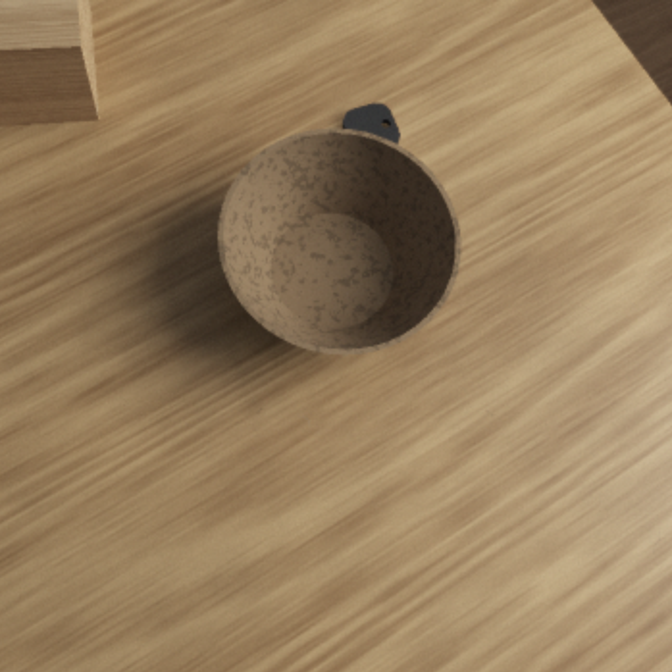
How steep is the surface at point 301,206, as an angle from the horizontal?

56°

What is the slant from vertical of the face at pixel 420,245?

31°

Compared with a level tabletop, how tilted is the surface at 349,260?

0°

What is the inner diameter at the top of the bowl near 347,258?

3.4 in

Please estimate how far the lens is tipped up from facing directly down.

18°

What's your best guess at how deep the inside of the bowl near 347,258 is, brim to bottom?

1.3 in

